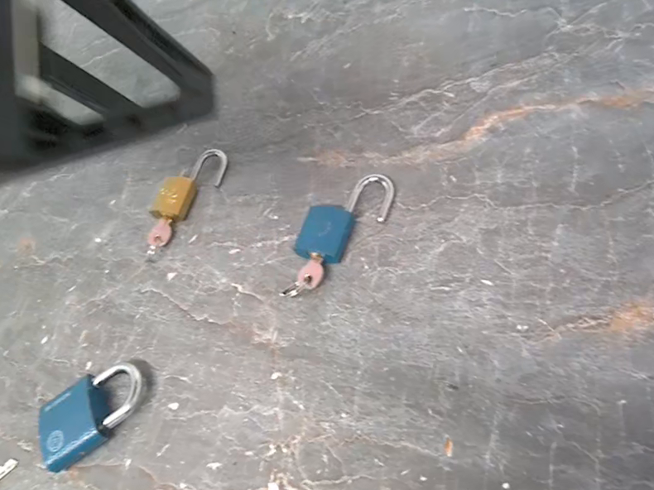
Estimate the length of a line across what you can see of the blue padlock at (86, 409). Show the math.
Physical span ~ 3.4 cm
Edge pixels: (71, 386), (107, 438)
Span in the image = sqrt((107 - 71)**2 + (438 - 386)**2) = 63 px
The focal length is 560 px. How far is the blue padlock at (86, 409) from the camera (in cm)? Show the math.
Distance from the camera = focal length * physical span / span in the image = 560 * 3.4 / 63 = 30.2 cm
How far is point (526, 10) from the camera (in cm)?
29.3
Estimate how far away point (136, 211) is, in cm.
36.4
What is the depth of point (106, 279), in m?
0.347
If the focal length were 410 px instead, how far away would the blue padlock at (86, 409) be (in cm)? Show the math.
Distance from the camera = focal length * physical span / span in the image = 410 * 3.4 / 63 = 22.1 cm
